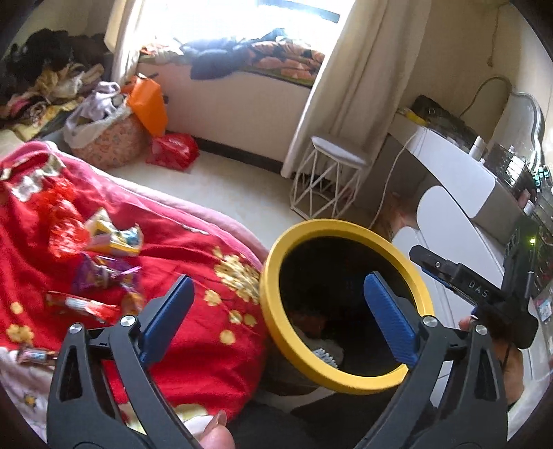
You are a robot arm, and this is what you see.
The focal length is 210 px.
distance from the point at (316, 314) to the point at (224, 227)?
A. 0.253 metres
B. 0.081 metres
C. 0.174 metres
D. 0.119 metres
A
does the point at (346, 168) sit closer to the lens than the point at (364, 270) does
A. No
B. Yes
A
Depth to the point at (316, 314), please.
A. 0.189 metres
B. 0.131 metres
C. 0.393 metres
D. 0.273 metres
C
